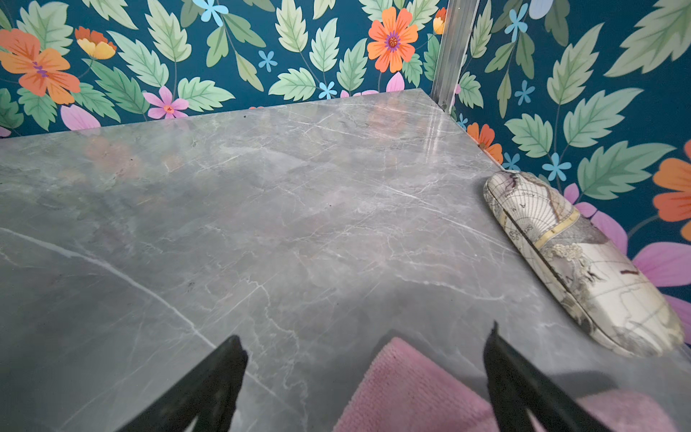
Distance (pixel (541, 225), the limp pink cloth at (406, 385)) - 15.4cm
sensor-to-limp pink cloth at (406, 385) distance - 15.2cm
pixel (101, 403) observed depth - 14.7cm
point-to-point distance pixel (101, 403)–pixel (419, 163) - 32.8cm
